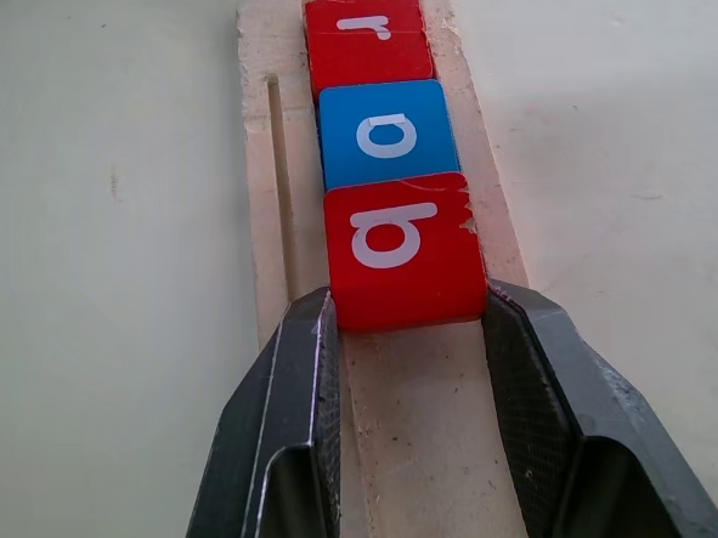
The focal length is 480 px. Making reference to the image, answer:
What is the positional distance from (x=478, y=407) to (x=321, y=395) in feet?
0.140

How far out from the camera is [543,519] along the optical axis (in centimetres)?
6.7

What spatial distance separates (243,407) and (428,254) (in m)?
0.045

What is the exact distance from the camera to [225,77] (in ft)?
0.406

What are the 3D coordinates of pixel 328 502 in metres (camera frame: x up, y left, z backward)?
(-0.031, 0.004, -0.064)

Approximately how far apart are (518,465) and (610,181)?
7.5 centimetres

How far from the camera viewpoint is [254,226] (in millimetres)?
108

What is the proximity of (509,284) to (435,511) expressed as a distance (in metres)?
0.045

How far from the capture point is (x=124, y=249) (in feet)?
0.362

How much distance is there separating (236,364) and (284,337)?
0.108 feet

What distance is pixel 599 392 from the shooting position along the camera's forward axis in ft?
0.203

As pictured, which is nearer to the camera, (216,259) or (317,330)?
(317,330)

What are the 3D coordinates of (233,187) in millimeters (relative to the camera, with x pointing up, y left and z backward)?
(20, 30, -115)

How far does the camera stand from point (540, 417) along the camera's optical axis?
0.217 ft

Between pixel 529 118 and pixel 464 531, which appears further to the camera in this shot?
pixel 529 118

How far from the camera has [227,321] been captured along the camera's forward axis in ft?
0.345

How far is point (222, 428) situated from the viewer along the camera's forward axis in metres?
0.062

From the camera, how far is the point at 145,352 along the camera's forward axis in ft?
0.338

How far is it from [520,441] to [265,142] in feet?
0.279

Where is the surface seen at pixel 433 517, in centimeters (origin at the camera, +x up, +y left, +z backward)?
(-4.7, -1.4, -9.0)
